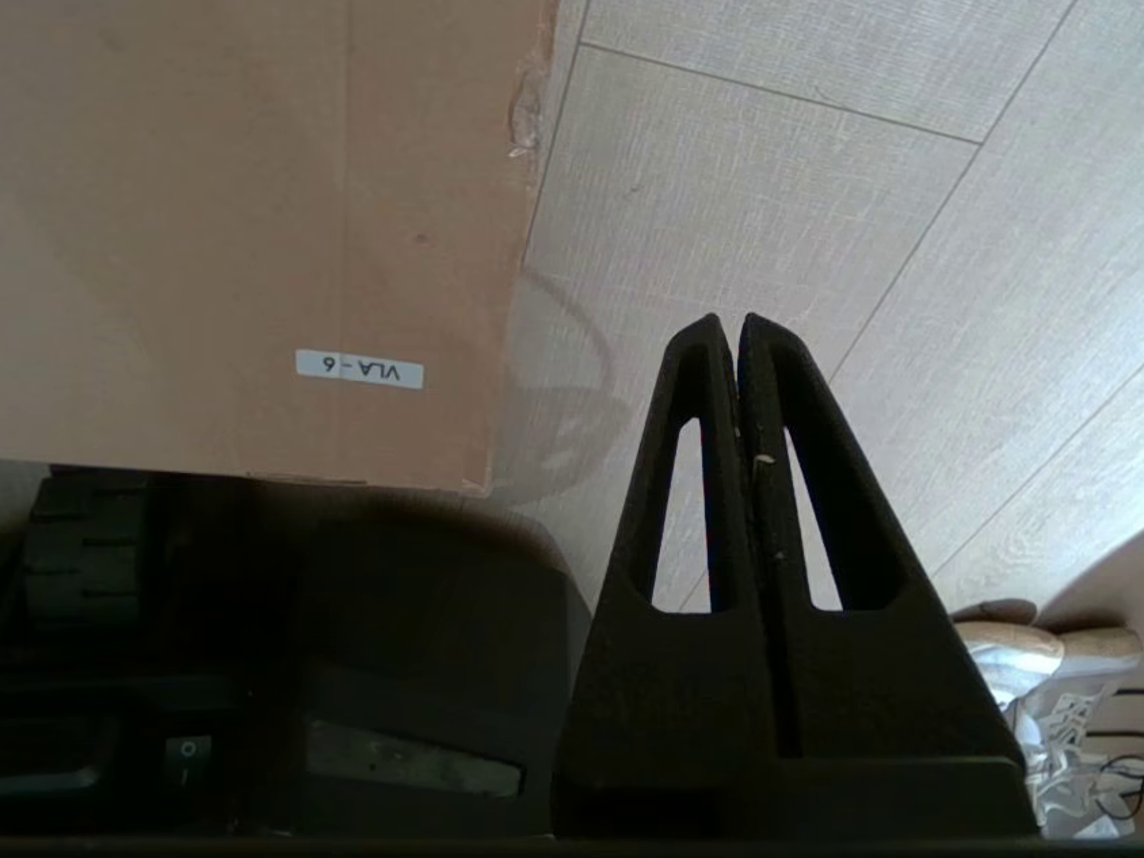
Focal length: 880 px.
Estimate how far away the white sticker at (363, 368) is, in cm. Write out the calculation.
True size ≈ 4.0 cm
Edges: (296, 360), (424, 376)
Size in the image = √((424 − 296)² + (376 − 360)²) = 129 px
Distance = focal length × true size / size in the image = 880 × 4.0 / 129 = 27.3 cm
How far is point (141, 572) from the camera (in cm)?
43.3
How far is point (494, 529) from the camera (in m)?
0.632
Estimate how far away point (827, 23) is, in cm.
37.3
